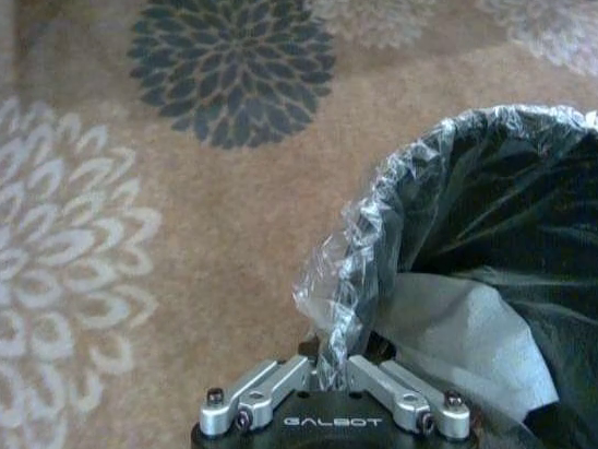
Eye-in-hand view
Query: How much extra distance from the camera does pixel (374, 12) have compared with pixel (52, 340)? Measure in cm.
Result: 33.0 cm
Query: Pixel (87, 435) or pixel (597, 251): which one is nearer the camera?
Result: pixel (597, 251)
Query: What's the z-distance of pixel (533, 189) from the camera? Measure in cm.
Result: 22.5 cm
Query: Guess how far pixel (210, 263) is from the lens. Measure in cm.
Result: 48.2 cm
